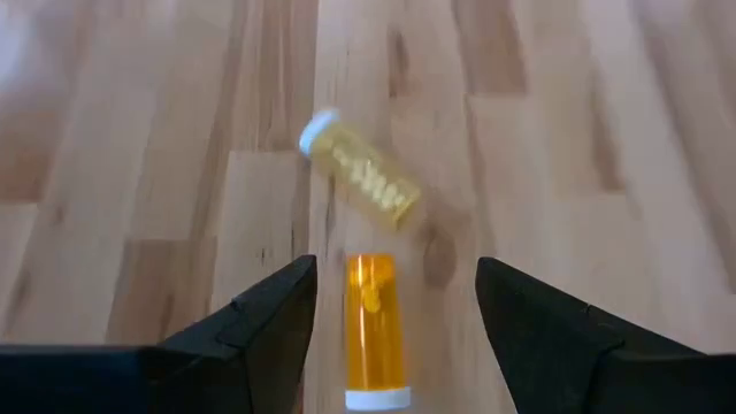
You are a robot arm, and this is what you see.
Q1. Determine which of the orange medicine bottle seen at (376, 392) and the yellow pill bottle seen at (382, 191) is farther from the gripper's fingertips and name it.
A1. the yellow pill bottle

Q2. The yellow pill bottle seen at (382, 191) won't move. To reach it, does the white cap seen at (326, 119) go up or down in the image?
A2. down

Q3. Quick check: is the white cap seen at (326, 119) on the right side of the gripper?
A3. nope

Q4. Advancing 0.2 m: do the gripper fingertips pass the white cap seen at (326, 119)?
A4. yep

